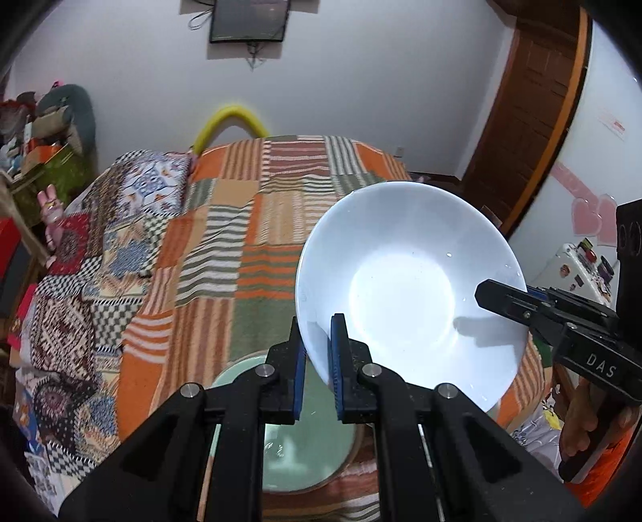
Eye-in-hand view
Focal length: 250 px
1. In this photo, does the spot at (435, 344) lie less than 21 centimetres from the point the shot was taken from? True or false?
True
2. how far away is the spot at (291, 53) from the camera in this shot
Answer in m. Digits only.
1.024
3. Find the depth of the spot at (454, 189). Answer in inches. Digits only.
83.7
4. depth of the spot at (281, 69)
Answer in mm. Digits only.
1082
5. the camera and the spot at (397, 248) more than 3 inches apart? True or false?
True
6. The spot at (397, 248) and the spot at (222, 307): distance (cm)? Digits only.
26.9
